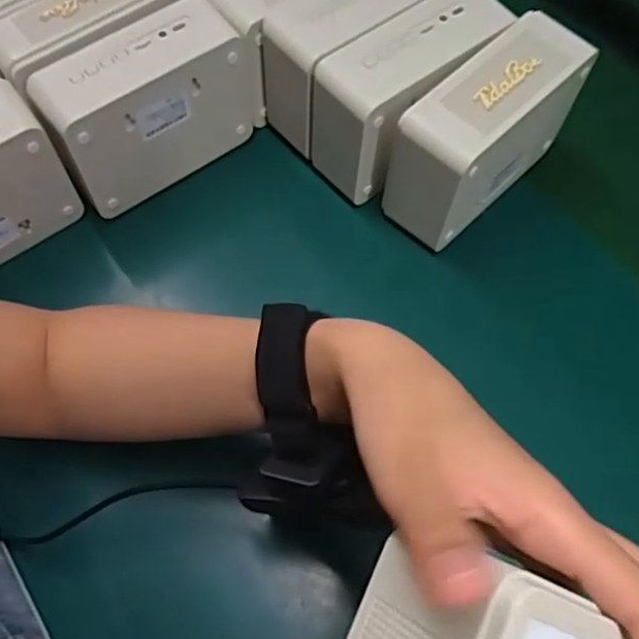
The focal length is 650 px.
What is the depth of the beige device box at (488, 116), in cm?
45.1
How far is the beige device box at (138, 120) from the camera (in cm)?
47.0
